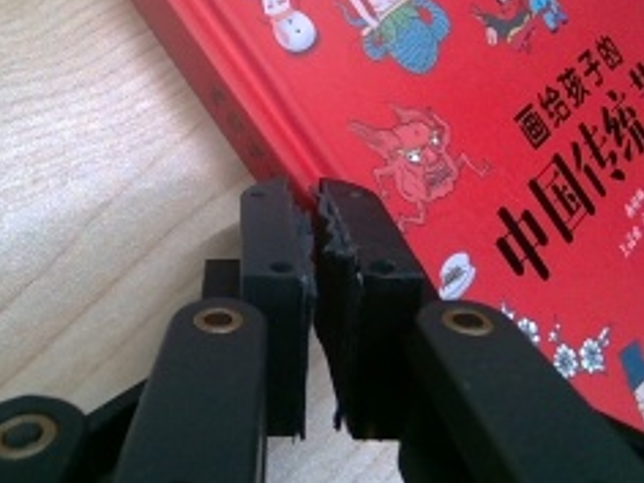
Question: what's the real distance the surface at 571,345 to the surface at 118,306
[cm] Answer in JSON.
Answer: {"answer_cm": 8.5}

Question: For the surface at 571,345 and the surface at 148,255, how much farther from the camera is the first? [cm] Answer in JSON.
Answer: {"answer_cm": 2.1}

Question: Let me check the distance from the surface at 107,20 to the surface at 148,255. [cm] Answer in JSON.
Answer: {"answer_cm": 4.5}

